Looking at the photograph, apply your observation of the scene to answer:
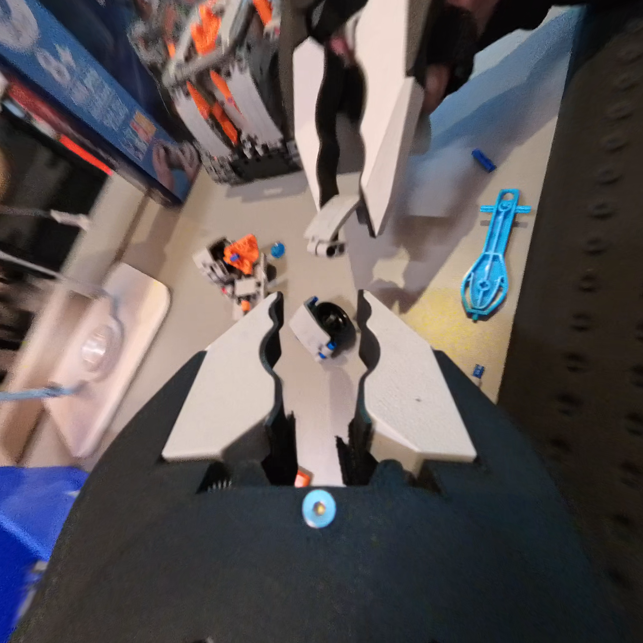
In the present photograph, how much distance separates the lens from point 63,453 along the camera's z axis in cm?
33.9

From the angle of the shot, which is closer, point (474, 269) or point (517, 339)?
point (517, 339)

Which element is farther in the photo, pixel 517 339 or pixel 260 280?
pixel 260 280

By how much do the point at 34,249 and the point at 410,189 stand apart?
1.498 metres

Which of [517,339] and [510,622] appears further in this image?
[517,339]

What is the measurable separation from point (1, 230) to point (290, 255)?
1.383m

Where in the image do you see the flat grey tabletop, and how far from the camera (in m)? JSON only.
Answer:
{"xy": [195, 215], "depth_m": 0.359}

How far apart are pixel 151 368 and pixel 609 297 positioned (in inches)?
15.22

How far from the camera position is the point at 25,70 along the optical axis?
0.234 m

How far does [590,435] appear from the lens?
0.124 metres

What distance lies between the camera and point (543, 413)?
5.30 inches

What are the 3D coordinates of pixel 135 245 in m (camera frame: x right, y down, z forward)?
(-0.281, -0.115, 0.407)

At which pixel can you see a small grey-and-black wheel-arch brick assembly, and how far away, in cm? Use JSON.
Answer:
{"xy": [322, 327], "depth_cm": 18.8}

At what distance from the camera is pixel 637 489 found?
4.47 inches

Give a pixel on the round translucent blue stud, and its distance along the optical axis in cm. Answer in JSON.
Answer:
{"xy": [277, 250], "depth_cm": 26.6}

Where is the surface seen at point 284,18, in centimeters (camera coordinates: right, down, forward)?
(-2.1, -17.1, 15.2)

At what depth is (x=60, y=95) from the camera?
0.255 metres

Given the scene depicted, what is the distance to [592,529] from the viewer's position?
0.379 feet

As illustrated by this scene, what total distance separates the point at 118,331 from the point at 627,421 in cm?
45.9

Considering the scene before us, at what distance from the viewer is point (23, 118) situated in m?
0.981

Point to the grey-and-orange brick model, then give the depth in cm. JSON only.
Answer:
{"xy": [236, 268], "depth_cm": 28.1}
